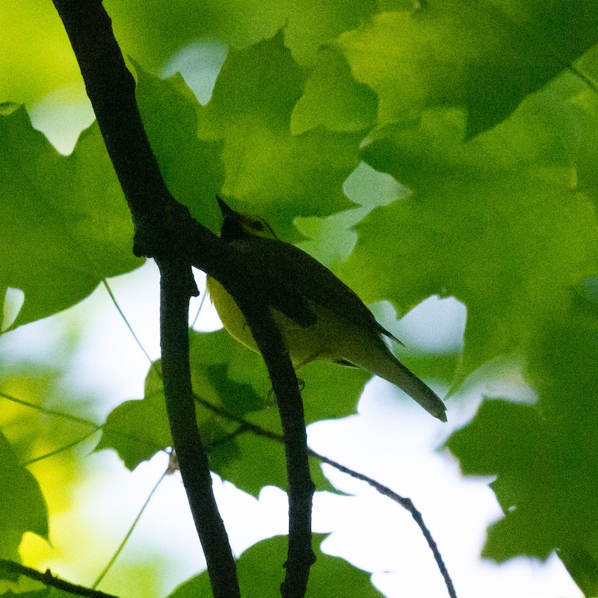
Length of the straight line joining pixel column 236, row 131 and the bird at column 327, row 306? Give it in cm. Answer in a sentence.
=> The bird at column 327, row 306 lies at a distance from pixel column 236, row 131 of about 8.4cm.
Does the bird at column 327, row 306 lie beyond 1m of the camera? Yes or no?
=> no
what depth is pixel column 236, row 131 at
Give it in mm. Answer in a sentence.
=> From the viewpoint of this photo, pixel column 236, row 131 is 403mm away.
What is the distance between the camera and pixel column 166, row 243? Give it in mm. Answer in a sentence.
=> Seen from the camera, pixel column 166, row 243 lies at a depth of 356mm.
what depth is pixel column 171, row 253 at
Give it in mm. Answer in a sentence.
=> The distance from the camera to pixel column 171, row 253 is 359mm.
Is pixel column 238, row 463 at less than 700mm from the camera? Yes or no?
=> yes
